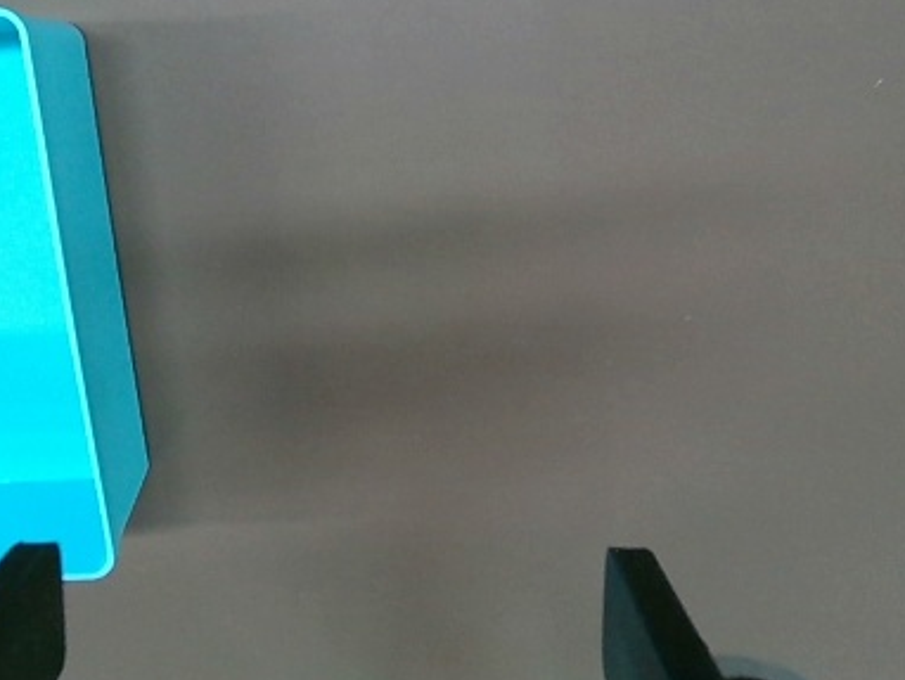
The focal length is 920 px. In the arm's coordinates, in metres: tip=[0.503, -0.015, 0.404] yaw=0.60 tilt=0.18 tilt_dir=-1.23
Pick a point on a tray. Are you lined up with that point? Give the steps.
Tray: pixel (105, 309)
Where the gripper would land: (408, 151)
Offset right in the image ≈ -0.181 m
Offset up in the image ≈ -0.086 m
Image right, in the arm's axes = (cos(yaw), sin(yaw)) = (cos(0.60), sin(0.60)) = (0.825, 0.565)
Image up, in the arm's axes = (-sin(yaw), cos(yaw)) = (-0.565, 0.825)
Move = offset right × image right + offset up × image up = -0.181 × (0.825, 0.565) + (-0.086) × (-0.565, 0.825) = (-0.101, -0.173) m
Goal = tip + move = (0.503, -0.015) + (-0.101, -0.173) = (0.402, -0.188) m
Length of the move = √((-0.101)² + (-0.173)²) = 0.200 m
Lined up (within 0.02 m)? 0.200 ≥ 0.02, so no
